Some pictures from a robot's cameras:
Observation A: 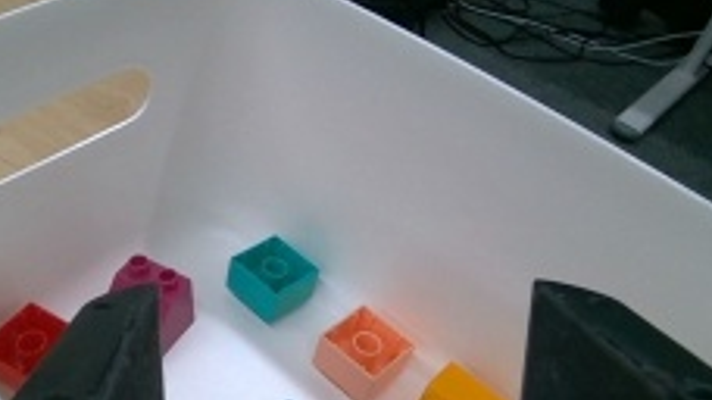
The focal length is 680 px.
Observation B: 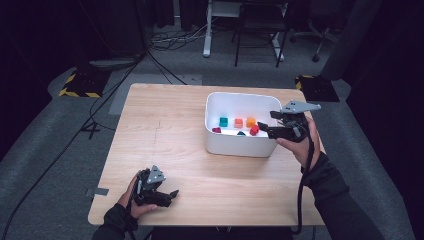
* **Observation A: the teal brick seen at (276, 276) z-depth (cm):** 32.0
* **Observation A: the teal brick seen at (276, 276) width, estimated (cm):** 3.7
